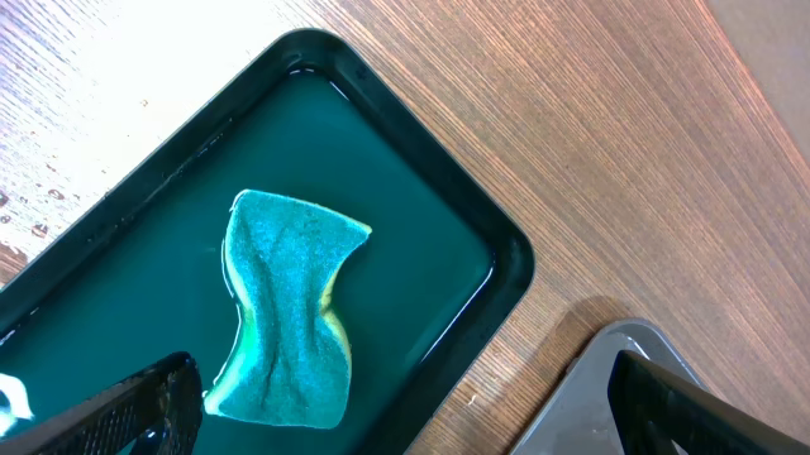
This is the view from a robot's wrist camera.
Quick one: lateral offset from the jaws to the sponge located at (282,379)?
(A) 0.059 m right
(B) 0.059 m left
B
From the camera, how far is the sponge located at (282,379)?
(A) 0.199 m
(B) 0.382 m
A
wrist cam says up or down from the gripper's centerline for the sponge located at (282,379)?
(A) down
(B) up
A
